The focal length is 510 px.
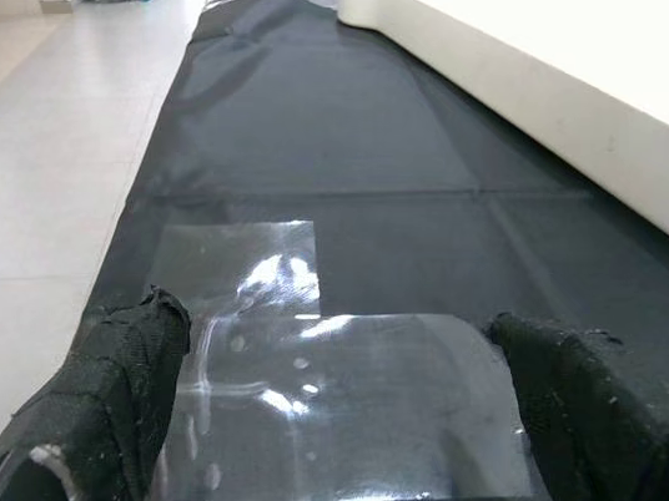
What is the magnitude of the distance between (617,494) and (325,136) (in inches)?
8.51

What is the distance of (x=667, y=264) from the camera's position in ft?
0.620

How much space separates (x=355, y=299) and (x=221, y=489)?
7.3 centimetres

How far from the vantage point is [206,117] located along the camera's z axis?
0.273m

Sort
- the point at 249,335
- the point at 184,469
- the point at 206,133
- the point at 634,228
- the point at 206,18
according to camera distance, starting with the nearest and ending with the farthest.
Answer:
the point at 184,469 → the point at 249,335 → the point at 634,228 → the point at 206,133 → the point at 206,18

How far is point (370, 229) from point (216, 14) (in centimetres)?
31.4

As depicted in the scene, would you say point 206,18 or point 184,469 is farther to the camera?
point 206,18

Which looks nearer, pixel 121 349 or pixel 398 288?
pixel 121 349

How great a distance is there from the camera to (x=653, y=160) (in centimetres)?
20.2

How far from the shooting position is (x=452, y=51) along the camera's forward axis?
30.9 cm

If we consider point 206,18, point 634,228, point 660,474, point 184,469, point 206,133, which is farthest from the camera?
point 206,18

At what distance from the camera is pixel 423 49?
0.337 meters

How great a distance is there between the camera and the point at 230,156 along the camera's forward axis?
241 mm

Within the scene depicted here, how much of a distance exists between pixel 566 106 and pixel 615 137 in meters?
0.030

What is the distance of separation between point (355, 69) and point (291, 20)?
0.112 meters

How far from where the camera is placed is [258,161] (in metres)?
0.238

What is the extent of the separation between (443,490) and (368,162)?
0.157 meters

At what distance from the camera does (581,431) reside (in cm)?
7.6

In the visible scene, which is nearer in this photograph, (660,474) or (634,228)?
(660,474)

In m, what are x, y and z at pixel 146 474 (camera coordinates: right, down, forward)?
(-0.029, 0.034, 0.076)

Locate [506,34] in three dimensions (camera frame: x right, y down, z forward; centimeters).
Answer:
(9.3, -11.7, 27.6)

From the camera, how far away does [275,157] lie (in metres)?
0.242

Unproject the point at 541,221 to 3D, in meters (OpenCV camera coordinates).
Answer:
(0.084, -0.012, 0.208)
